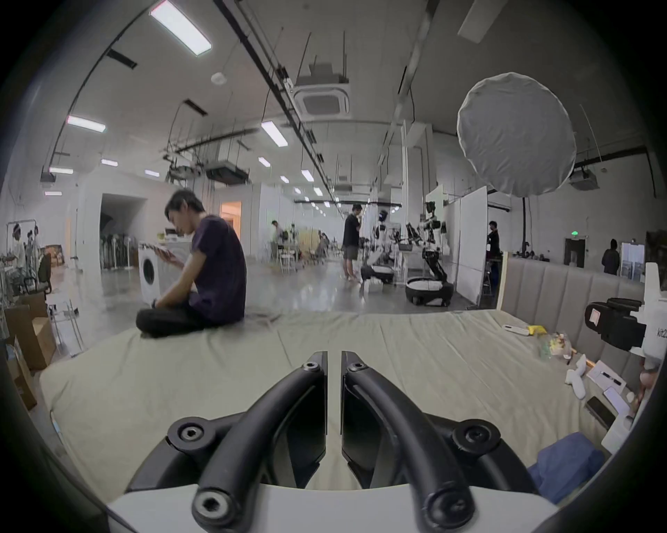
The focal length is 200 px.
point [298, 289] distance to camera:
361 centimeters
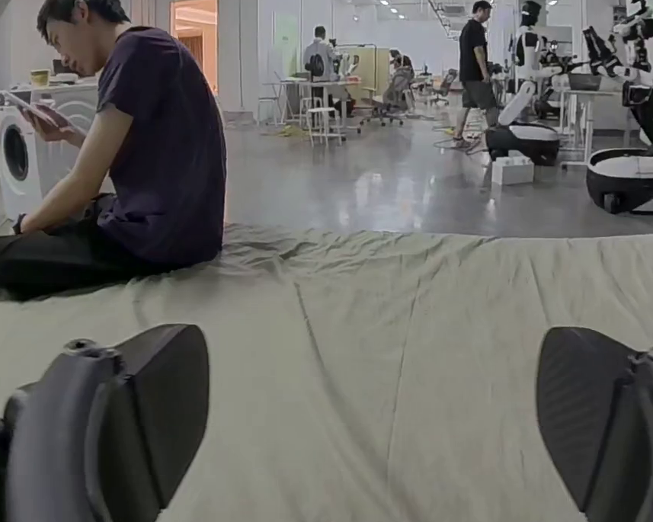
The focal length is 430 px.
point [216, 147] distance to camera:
88 centimeters
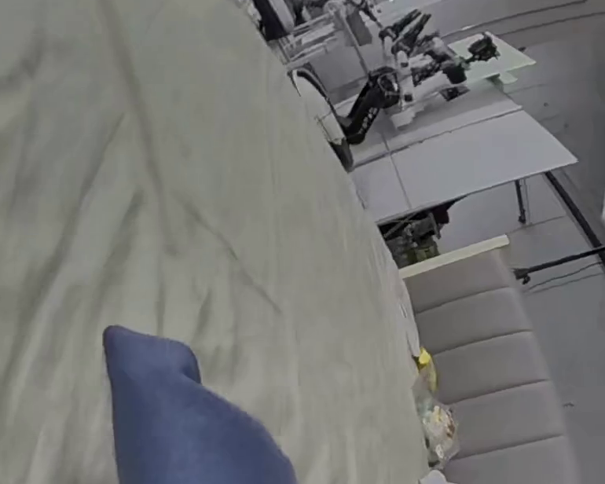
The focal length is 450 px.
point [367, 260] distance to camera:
94 centimeters
